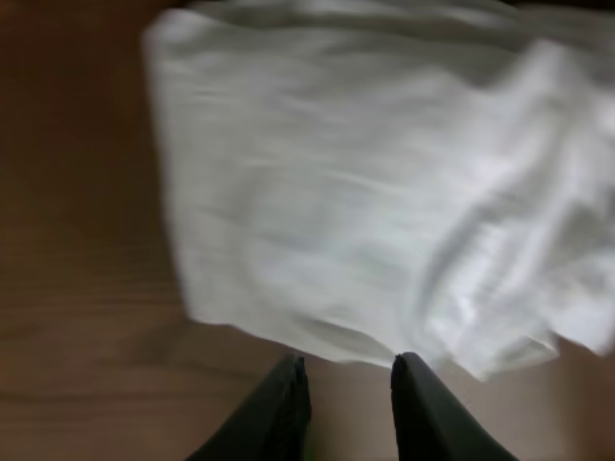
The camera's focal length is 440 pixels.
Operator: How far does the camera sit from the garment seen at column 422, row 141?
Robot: 16.6 centimetres
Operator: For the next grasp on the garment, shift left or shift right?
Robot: right
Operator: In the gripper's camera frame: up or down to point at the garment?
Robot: up
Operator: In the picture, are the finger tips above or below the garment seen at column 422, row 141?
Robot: below
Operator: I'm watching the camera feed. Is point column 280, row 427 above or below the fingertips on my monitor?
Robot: below
